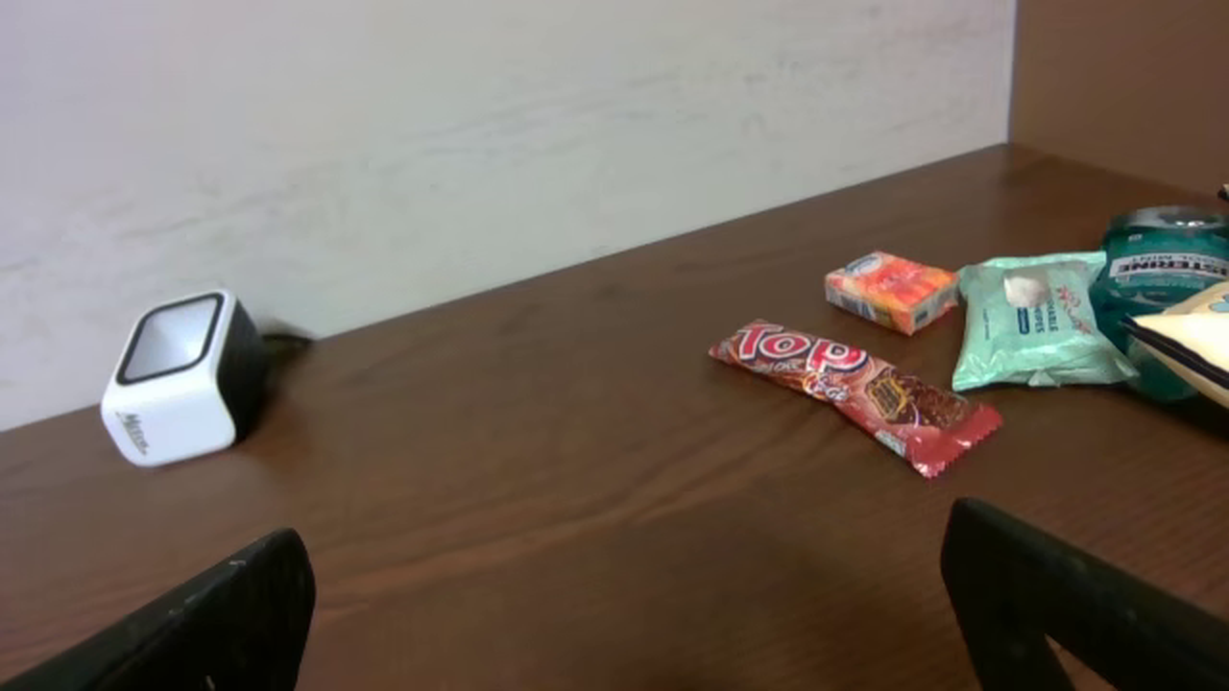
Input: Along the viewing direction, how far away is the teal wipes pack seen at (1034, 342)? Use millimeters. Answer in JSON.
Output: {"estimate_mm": 325}
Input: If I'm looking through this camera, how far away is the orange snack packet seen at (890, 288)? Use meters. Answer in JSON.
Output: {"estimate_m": 0.410}
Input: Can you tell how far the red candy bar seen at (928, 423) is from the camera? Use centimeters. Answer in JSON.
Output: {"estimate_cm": 31.3}
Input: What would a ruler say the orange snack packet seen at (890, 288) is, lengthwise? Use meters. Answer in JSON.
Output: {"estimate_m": 0.080}
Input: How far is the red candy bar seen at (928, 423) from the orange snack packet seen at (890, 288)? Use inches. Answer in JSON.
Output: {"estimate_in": 4.9}
